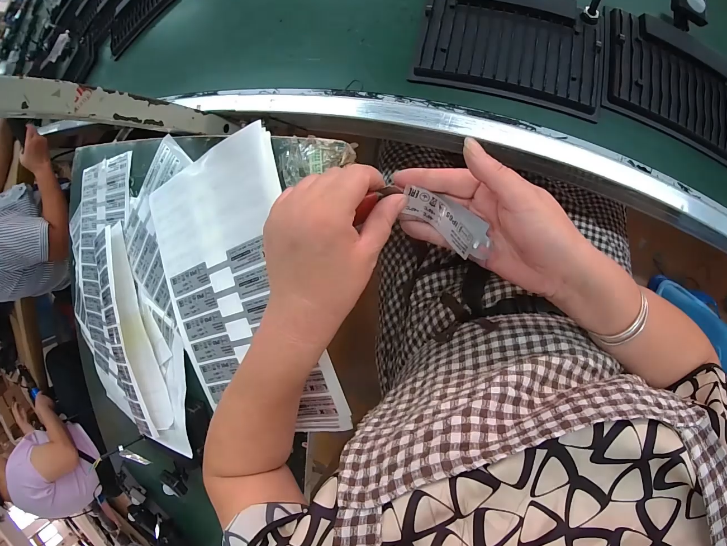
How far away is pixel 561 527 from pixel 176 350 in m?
0.45

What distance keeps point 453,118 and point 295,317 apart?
0.715 ft

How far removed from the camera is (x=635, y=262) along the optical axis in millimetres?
926

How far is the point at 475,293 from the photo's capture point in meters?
0.35

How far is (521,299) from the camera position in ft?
1.03

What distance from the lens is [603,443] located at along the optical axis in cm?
13.0

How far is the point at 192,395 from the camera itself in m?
0.40

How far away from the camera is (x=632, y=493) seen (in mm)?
113

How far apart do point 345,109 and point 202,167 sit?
16.4cm

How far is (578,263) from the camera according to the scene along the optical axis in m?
0.19

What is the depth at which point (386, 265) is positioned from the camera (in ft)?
1.58

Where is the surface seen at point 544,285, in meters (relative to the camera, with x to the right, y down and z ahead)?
(0.124, 0.007, 0.212)

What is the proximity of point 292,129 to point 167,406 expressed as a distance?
16.80 inches

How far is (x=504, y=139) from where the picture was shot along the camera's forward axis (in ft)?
0.89

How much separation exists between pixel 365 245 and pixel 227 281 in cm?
18.8

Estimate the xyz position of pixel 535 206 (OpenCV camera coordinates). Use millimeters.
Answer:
(106, -43, 192)

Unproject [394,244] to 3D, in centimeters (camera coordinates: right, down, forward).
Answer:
(4.3, -4.0, 47.4)
